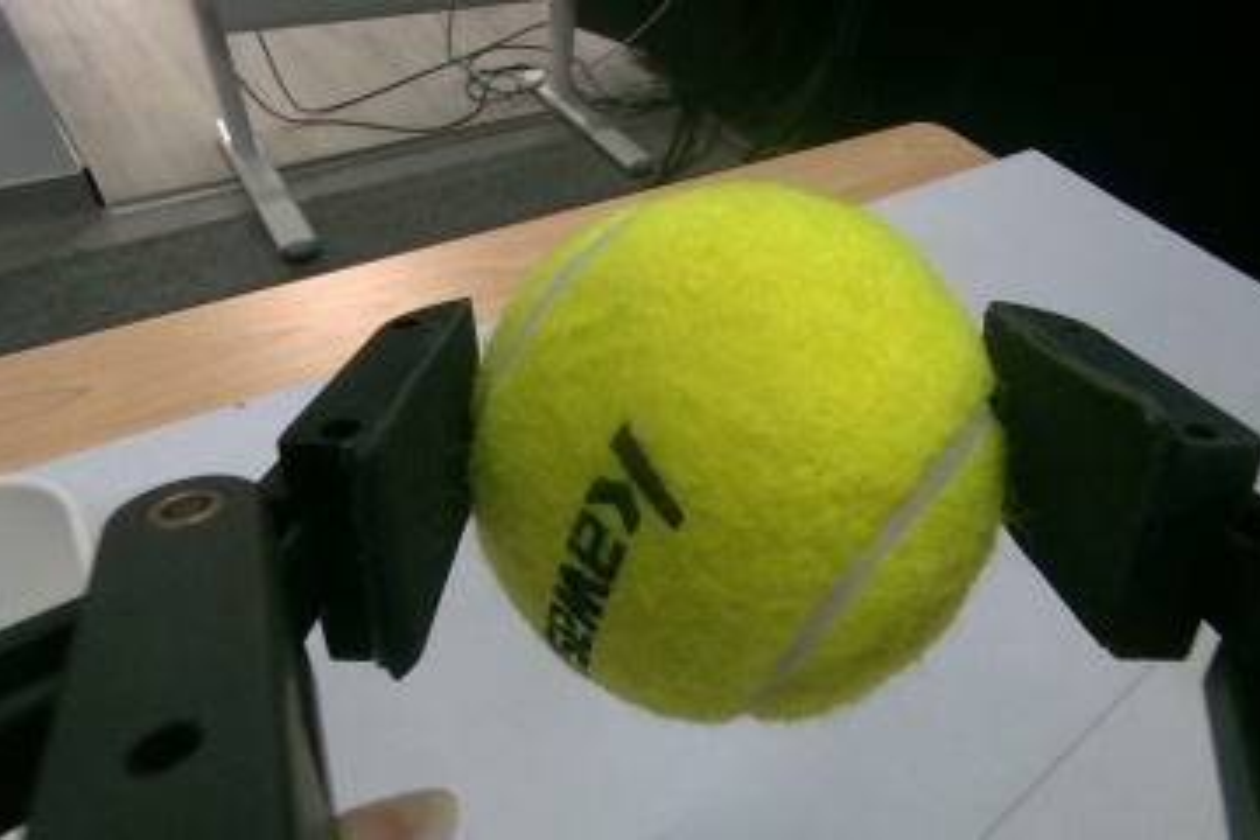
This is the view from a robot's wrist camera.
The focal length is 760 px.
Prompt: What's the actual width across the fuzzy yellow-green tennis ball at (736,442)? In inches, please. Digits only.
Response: 2.1

